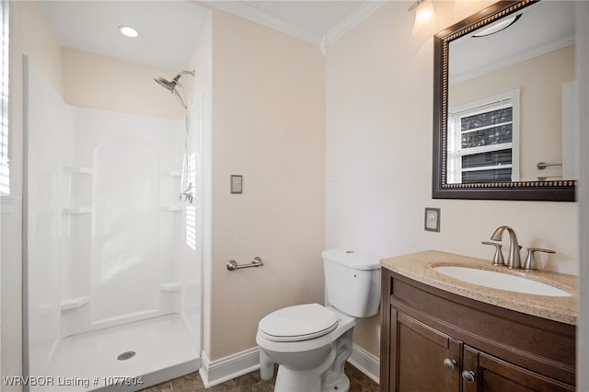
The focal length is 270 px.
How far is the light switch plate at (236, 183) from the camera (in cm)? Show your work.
Endpoints: (236, 174), (236, 194)
Physical size ≈ 13.3 cm
Apparent size = 194 - 174 = 20 px
Depth = focal length * physical size / apparent size = 270 * 13.3 / 20 = 179.6 cm
